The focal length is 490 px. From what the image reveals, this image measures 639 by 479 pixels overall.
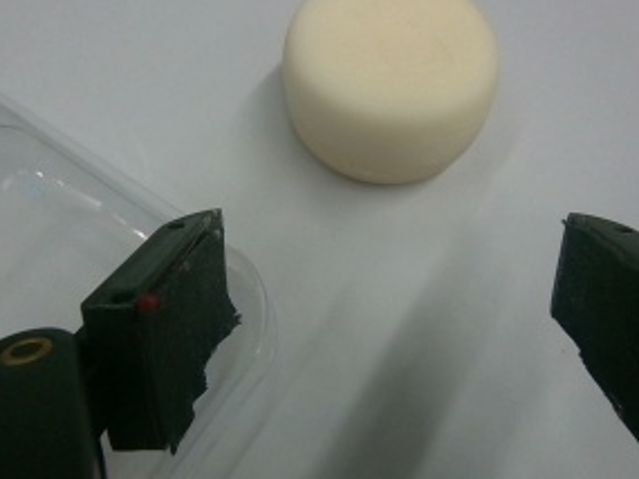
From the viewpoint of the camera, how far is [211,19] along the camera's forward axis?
7.45 inches

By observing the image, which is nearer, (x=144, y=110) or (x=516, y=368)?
(x=516, y=368)

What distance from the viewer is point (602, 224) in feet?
0.284

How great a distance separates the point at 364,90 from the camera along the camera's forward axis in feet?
0.426

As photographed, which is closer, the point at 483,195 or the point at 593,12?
the point at 483,195

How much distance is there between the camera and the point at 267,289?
14.6cm

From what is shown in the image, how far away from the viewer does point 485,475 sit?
0.410 ft

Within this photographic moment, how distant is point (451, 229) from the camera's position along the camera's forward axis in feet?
0.500

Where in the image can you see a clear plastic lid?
[7,251]

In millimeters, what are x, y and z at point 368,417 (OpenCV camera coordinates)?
(13, 48, 131)

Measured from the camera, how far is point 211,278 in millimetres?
91

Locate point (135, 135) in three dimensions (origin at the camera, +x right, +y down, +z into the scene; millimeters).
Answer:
(-62, -36, 168)

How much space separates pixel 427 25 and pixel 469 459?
0.398 ft

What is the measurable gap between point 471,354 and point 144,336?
9.8 cm

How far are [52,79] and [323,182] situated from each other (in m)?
0.106

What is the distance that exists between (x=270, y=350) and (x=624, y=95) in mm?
157

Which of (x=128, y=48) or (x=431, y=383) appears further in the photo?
(x=128, y=48)

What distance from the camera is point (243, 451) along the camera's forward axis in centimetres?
12.9
